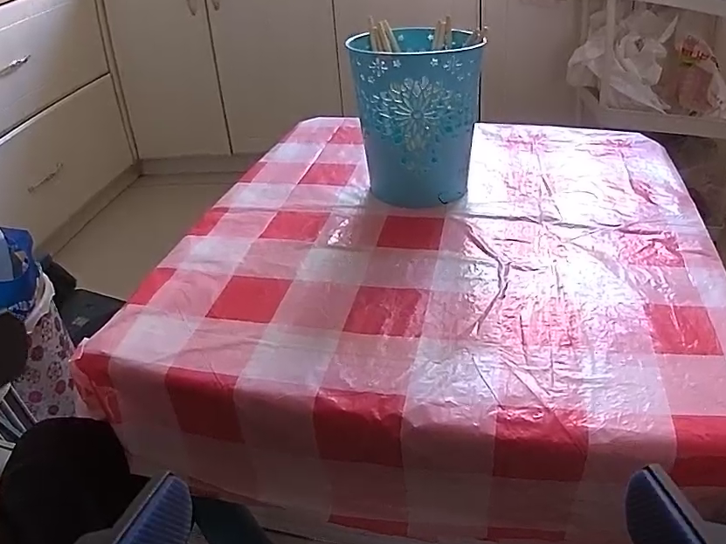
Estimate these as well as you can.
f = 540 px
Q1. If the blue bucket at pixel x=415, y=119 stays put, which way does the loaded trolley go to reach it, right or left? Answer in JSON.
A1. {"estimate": "left"}

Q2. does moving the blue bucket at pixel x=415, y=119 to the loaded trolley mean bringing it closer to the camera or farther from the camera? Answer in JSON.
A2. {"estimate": "farther"}

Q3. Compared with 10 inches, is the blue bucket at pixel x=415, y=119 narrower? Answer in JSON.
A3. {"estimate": true}

